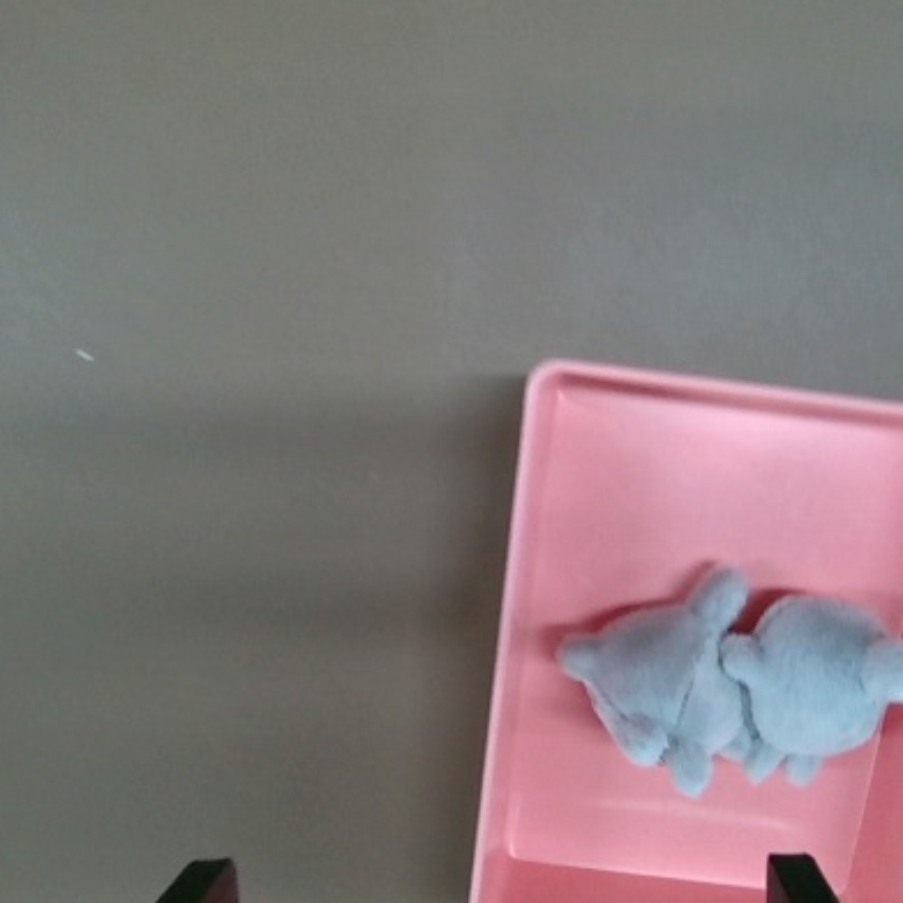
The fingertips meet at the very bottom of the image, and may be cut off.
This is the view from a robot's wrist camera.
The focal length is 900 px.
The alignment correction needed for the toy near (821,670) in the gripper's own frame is 145 millimetres to the right and 37 millimetres down.
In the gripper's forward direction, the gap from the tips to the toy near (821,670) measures 287 millimetres.
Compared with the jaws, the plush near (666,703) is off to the right.
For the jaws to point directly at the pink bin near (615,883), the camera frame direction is down.
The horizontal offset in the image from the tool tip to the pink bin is 47 millimetres to the right.
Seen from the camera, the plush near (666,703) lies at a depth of 456 millimetres.
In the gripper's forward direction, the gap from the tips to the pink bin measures 364 millimetres.
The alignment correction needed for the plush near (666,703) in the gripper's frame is 66 millimetres to the right and 54 millimetres down.
